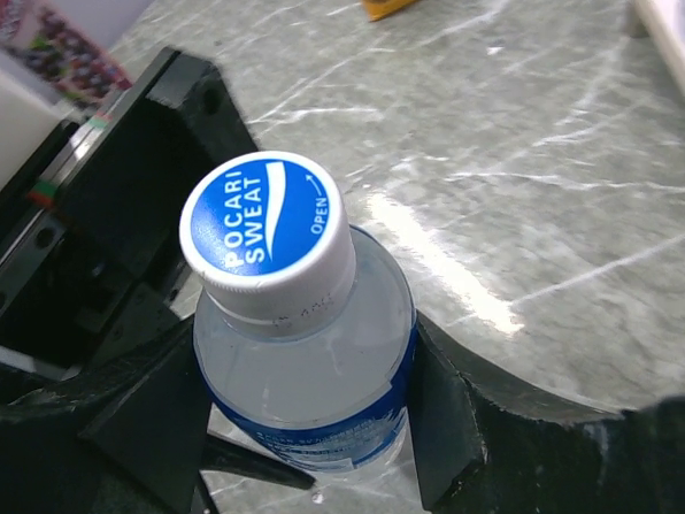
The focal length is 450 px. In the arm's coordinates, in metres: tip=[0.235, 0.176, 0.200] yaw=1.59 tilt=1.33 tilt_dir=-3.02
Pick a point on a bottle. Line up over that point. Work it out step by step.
Bottle: pixel (306, 316)
Going straight down, the gripper lands at: (436, 394)
Gap right in the image ≈ 0.027 m, ignoring height (the point only appears left of the landing spot because of the viewpoint)
Gap up in the image ≈ -0.020 m, ignoring height (the point only appears above the landing spot because of the viewpoint)
Image right, in the arm's axes = (cos(yaw), sin(yaw)) = (cos(1.59), sin(1.59)) = (-0.019, 1.000)
Image up, in the arm's axes = (-sin(yaw), cos(yaw)) = (-1.000, -0.019)
Move = gap right * image right + gap up * image up = 0.027 * (-0.019, 1.000) + (-0.020) * (-1.000, -0.019) = (0.019, 0.027) m
Target = tip + move = (0.235, 0.176) + (0.019, 0.027) = (0.254, 0.203) m
Length of the move = sqrt(0.019^2 + 0.027^2) = 0.033 m
Lined up to begin with (within 0.02 m)? 0.033 >= 0.02, so no
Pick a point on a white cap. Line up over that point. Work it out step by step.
White cap: pixel (264, 232)
Going straight down, the gripper lands at: (436, 394)
Gap right in the image ≈ 0.026 m, ignoring height (the point only appears left of the landing spot because of the viewpoint)
Gap up in the image ≈ -0.007 m, ignoring height (the point only appears above the landing spot because of the viewpoint)
Image right, in the arm's axes = (cos(yaw), sin(yaw)) = (cos(1.59), sin(1.59)) = (-0.019, 1.000)
Image up, in the arm's axes = (-sin(yaw), cos(yaw)) = (-1.000, -0.019)
Move = gap right * image right + gap up * image up = 0.026 * (-0.019, 1.000) + (-0.007) * (-1.000, -0.019) = (0.007, 0.026) m
Target = tip + move = (0.235, 0.176) + (0.007, 0.026) = (0.242, 0.202) m
Length of the move = sqrt(0.007^2 + 0.026^2) = 0.027 m
Lined up to begin with (within 0.02 m)? 0.027 >= 0.02, so no
